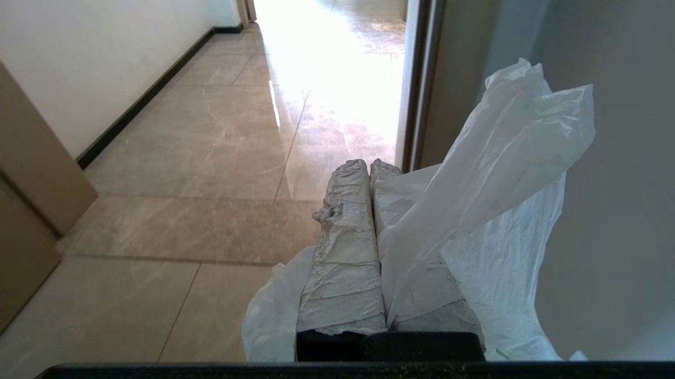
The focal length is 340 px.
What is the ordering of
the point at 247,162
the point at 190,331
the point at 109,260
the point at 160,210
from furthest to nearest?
the point at 247,162 → the point at 160,210 → the point at 109,260 → the point at 190,331

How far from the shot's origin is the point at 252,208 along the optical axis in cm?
108.2

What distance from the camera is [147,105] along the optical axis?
5.311 ft

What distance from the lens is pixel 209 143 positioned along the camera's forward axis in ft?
4.448

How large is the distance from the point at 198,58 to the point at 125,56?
0.582 metres

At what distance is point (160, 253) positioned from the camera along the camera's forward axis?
37.89 inches

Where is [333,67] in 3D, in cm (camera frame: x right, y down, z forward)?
(-2.4, -66.9, 184.1)

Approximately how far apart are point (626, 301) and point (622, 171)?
0.403 ft

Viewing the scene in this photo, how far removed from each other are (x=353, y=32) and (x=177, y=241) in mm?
1813

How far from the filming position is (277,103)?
1.577 m

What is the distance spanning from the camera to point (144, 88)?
5.284ft

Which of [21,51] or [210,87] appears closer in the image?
[21,51]

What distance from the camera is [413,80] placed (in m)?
0.607

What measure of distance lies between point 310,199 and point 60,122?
922 millimetres

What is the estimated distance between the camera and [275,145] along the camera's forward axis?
1.333 meters

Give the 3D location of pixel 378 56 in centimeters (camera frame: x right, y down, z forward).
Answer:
(23.1, -76.1, 192.6)

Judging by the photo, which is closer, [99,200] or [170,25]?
[99,200]

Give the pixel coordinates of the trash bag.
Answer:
(501, 174)
